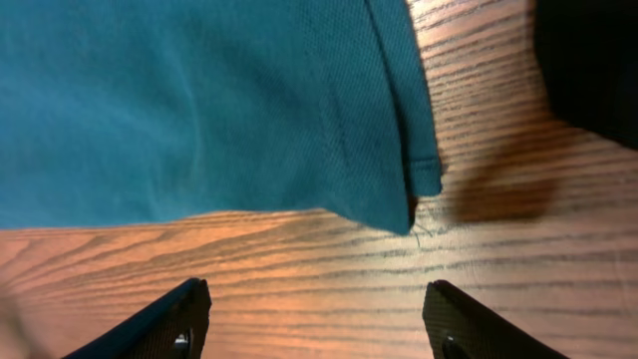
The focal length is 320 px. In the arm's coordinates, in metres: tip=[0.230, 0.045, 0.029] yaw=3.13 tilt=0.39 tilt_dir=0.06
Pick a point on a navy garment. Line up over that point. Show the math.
Navy garment: at (191, 108)
Spot straight below the gripper: (354, 224)
Gap right in the image ≈ -0.068 m
Gap up in the image ≈ 0.041 m
Image right, in the arm's axes = (cos(yaw), sin(yaw)) = (cos(3.13), sin(3.13)) = (-1.000, 0.012)
Image up, in the arm's axes = (-sin(yaw), cos(yaw)) = (-0.012, -1.000)
Move = gap right * image right + gap up * image up = -0.068 * (-1.000, 0.012) + 0.041 * (-0.012, -1.000) = (0.068, -0.042) m
New position = tip + move = (0.230, 0.045) + (0.068, -0.042) = (0.298, 0.003) m
Length of the move = sqrt(0.068^2 + (-0.042)^2) = 0.080 m
Lined up already (within 0.02 m)? 0.080 >= 0.02, so no
